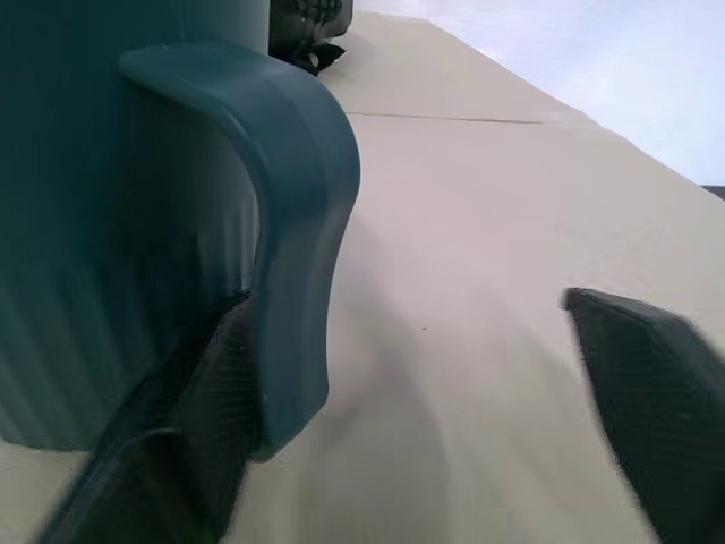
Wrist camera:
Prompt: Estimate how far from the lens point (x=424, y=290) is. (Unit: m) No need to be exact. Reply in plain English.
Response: Roughly 0.16 m from the viewpoint.

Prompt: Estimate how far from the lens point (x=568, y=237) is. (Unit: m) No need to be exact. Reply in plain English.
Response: Roughly 0.22 m from the viewpoint.

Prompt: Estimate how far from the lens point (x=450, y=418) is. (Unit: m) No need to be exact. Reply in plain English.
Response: Roughly 0.12 m from the viewpoint.

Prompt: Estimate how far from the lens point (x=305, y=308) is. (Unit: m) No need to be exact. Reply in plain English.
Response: Roughly 0.07 m from the viewpoint.

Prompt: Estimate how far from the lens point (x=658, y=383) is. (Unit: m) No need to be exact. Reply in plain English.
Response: Roughly 0.07 m from the viewpoint.

